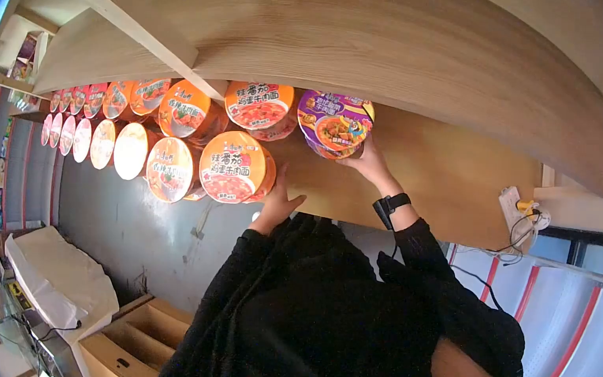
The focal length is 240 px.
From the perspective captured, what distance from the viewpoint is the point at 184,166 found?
0.436m

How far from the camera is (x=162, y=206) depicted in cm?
140.3

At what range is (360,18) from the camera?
0.277 meters

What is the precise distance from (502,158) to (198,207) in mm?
1450

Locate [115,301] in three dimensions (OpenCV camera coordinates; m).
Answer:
(-1.245, 0.734, 1.114)

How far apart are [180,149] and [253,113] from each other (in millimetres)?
164

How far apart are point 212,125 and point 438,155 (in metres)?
0.549

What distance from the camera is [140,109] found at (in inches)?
17.99

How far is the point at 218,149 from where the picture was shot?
43.6 centimetres

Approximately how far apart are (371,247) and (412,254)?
107mm

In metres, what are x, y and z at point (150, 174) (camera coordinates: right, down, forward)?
(-0.327, -0.030, 0.449)

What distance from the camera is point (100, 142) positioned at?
0.470 meters

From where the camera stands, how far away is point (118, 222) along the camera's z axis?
56.56 inches

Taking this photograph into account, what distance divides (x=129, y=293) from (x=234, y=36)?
6.211ft

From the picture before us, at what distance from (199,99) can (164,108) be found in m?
0.094

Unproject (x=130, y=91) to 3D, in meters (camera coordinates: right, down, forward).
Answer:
(-0.431, -0.242, 0.459)

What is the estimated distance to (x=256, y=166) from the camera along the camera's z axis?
0.424 meters

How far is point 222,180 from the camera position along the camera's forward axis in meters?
0.433
